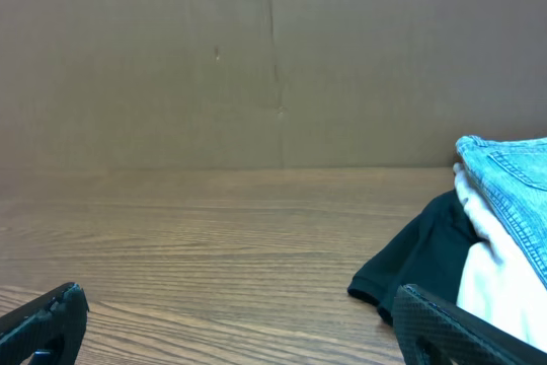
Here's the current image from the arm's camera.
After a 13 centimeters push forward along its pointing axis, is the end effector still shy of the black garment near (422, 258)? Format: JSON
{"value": true}
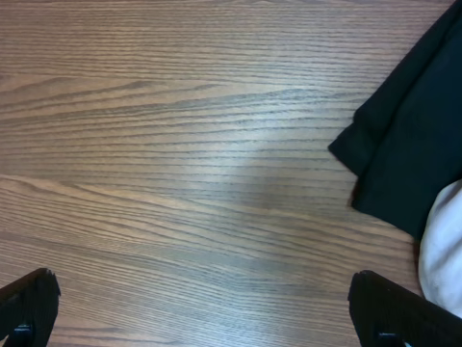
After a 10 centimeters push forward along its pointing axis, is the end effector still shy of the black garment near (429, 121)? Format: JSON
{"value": true}
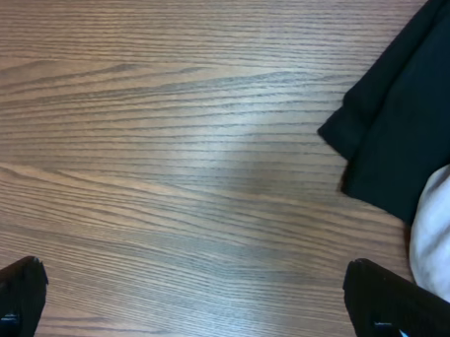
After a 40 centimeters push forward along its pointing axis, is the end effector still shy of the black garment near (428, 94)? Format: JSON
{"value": false}
